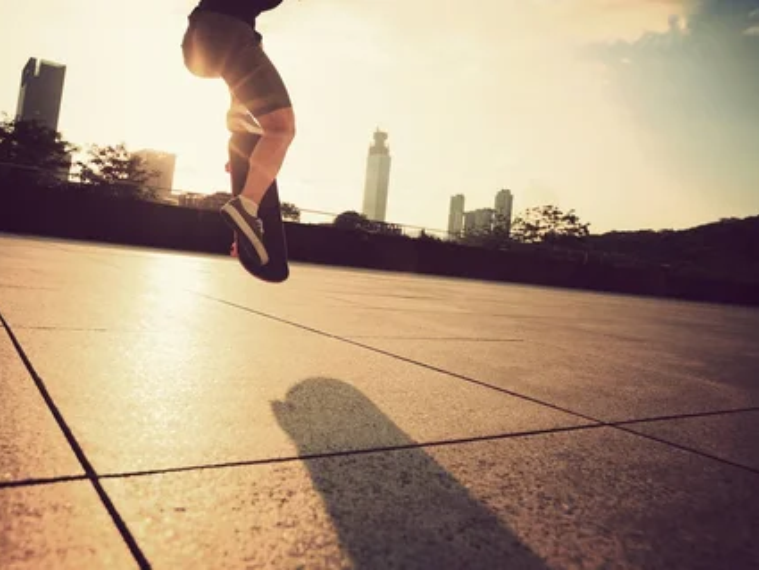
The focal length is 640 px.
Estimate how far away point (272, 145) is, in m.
2.194
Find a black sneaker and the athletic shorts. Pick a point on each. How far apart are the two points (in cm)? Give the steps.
Black sneaker: pixel (245, 231), depth ≈ 219.7 cm
Athletic shorts: pixel (234, 61), depth ≈ 209.6 cm
Difference across the image ≈ 54.9 cm
Depth difference = 219.7 − 209.6 = 10.1 cm
Total distance = √(difference across the image² + depth difference²) = √(54.9² + 10.1²) = 55.8 cm
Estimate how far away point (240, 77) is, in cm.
211.3
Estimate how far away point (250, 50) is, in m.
2.086
